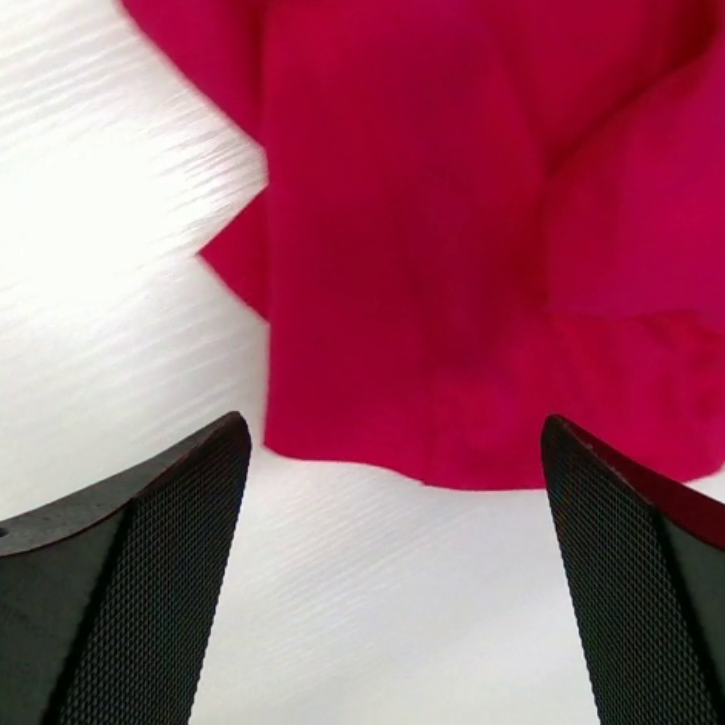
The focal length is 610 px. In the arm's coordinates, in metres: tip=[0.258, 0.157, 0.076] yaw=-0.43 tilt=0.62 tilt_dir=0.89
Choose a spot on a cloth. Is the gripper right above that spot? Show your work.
Cloth: pixel (601, 208)
Going straight down, the gripper lands at: (363, 359)
Error right in the image ≈ 0.076 m
Error up in the image ≈ 0.051 m
Image right, in the arm's axes = (cos(yaw), sin(yaw)) = (cos(-0.43), sin(-0.43)) = (0.909, -0.417)
Image up, in the arm's axes = (-sin(yaw), cos(yaw)) = (0.417, 0.909)
Move = error right * image right + error up * image up = 0.076 * (0.909, -0.417) + 0.051 * (0.417, 0.909) = (0.090, 0.015) m
New position = tip + move = (0.258, 0.157) + (0.090, 0.015) = (0.348, 0.172) m
Distance to move = sqrt(0.090^2 + 0.015^2) = 0.091 m
Lined up (within 0.02 m)? 0.091 >= 0.02, so no
